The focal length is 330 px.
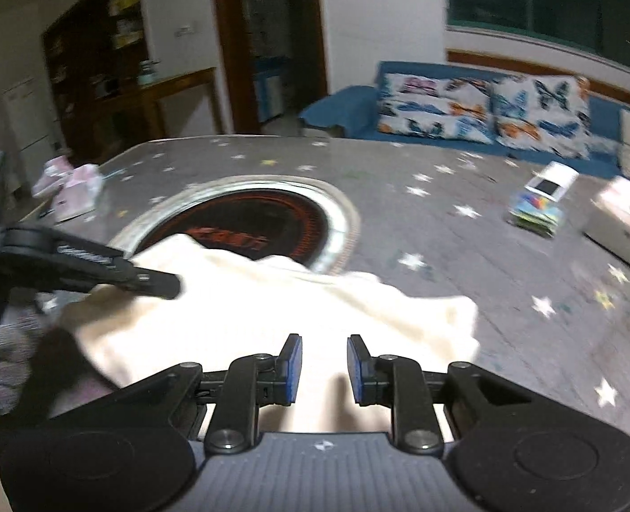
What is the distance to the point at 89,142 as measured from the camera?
3.265 m

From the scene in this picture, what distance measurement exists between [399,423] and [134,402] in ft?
0.202

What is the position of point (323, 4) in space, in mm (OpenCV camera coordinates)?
(41, -1672, 1736)

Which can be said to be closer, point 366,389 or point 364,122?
point 366,389

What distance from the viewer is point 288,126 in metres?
3.156

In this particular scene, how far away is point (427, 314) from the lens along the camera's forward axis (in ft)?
0.697

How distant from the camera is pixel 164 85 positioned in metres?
1.909

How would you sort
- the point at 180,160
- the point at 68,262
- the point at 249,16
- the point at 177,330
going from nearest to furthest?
the point at 68,262
the point at 177,330
the point at 180,160
the point at 249,16

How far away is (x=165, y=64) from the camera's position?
238.7cm

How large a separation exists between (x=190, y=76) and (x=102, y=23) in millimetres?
1843

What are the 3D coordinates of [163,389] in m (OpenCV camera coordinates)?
(-0.040, 0.035, 0.076)

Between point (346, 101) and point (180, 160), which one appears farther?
point (346, 101)

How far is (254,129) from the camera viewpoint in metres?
2.743

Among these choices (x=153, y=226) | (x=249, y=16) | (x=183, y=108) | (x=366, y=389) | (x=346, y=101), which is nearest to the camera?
(x=366, y=389)

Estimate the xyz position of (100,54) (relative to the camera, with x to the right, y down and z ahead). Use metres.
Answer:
(-2.415, -2.262, 2.610)

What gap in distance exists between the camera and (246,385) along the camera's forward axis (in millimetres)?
78

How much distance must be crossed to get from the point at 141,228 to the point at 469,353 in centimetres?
41.9

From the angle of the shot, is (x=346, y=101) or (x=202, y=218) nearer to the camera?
(x=202, y=218)

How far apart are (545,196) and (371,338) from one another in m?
0.327

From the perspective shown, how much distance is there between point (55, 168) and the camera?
0.517 m

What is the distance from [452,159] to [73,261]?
52.1 cm

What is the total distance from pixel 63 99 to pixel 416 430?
4980 mm

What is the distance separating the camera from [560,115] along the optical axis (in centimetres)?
134.9
